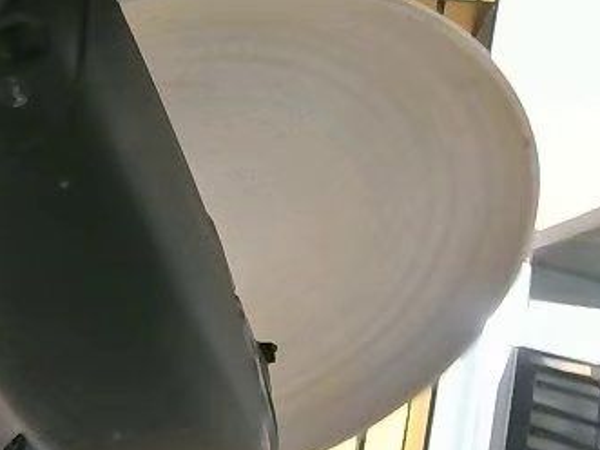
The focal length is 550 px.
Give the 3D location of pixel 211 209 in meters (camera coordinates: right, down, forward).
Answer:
(-0.028, -0.005, 0.169)

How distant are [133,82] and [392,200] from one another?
12.5 cm

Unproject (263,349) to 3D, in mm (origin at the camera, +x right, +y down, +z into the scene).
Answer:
(-12, 38, 172)

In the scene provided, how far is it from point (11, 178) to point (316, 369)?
16.8 cm

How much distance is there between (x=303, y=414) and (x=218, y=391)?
0.14 m

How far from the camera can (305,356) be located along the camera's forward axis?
199mm

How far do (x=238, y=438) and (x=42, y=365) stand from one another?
0.03m

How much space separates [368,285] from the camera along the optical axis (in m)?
0.19

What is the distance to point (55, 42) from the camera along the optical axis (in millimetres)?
42

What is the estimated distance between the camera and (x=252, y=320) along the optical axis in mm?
187

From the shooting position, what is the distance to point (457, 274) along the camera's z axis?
0.655 ft

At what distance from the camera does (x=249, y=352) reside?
0.08 meters

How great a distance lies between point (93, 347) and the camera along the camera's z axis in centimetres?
5.8

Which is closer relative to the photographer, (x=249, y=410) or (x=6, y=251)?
(x=6, y=251)

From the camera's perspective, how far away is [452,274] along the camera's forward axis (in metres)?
0.20

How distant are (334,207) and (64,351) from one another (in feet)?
0.40

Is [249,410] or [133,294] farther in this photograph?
[249,410]

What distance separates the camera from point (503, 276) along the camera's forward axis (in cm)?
21.9

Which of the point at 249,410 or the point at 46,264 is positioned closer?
the point at 46,264

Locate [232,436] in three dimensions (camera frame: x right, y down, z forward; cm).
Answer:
(-0.9, 2.9, 7.7)

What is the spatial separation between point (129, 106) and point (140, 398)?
0.04m
